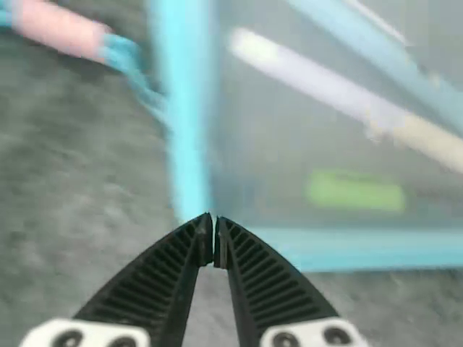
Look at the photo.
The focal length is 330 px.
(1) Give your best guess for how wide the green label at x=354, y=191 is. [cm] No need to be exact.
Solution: 2 cm
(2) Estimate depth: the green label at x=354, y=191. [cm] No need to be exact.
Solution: 15 cm
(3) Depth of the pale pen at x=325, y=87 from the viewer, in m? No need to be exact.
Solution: 0.14 m
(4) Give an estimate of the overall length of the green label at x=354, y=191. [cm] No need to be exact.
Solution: 5 cm
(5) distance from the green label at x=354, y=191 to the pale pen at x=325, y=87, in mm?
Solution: 50 mm
